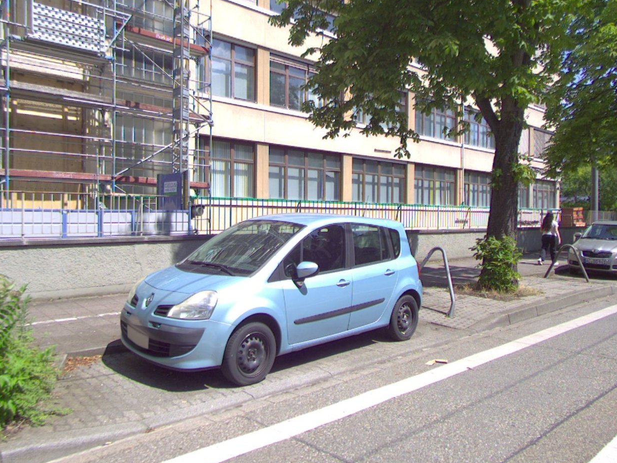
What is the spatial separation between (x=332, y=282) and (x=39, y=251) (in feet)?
16.2

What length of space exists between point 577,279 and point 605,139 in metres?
12.9

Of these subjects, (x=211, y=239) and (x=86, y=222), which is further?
(x=86, y=222)

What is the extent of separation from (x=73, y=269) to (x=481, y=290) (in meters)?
7.18

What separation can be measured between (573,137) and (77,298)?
18875 millimetres

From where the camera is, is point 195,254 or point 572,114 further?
point 572,114

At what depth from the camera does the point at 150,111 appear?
13.5 m

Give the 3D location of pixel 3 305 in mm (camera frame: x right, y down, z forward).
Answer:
(-4530, 1065, 7088)

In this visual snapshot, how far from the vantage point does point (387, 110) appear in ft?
39.4

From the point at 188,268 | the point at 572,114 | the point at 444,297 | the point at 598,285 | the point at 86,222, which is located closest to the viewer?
the point at 188,268

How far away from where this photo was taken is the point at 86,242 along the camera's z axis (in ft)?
26.3

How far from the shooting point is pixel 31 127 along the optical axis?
12718 millimetres

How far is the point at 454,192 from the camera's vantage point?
34.8m

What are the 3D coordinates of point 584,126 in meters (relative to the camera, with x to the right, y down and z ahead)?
(10.49, -3.90, 19.78)

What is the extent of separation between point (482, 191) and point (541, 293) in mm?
28803

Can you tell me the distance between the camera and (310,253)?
21.0 feet

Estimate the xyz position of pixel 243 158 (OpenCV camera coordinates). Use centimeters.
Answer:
(-294, -318, 2208)

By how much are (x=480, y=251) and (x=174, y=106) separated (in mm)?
7906

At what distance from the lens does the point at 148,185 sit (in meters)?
14.4

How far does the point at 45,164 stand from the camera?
42.8 feet

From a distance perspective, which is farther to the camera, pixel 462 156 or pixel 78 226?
pixel 462 156

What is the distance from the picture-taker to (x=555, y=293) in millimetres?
9695

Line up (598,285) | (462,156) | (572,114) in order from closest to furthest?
(598,285)
(572,114)
(462,156)
